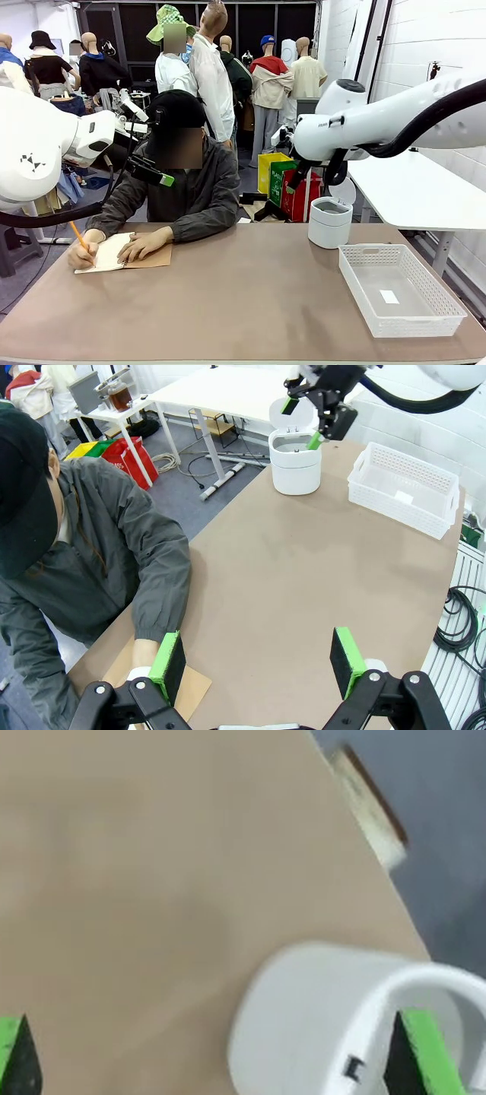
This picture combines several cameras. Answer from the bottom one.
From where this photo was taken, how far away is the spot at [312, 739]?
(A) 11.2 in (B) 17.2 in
B
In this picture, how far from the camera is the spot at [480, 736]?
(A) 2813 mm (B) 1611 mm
B
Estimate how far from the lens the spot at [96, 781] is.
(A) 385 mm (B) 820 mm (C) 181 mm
A
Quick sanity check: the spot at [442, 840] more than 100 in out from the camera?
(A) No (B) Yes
A
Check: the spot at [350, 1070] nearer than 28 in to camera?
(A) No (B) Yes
B
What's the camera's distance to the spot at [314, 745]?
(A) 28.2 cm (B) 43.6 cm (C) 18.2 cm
B
